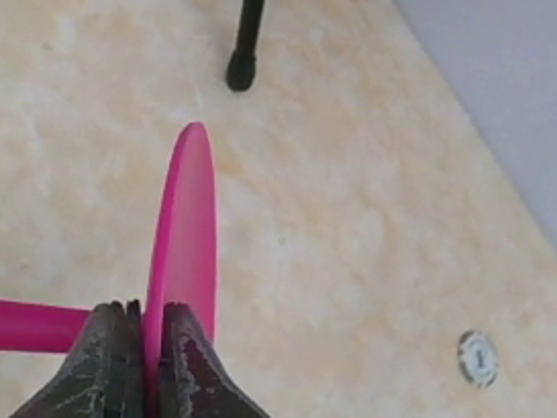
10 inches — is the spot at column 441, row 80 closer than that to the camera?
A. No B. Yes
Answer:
A. No
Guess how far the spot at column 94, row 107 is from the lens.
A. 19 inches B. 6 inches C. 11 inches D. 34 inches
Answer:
A. 19 inches
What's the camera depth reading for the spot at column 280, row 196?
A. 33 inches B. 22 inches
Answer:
B. 22 inches
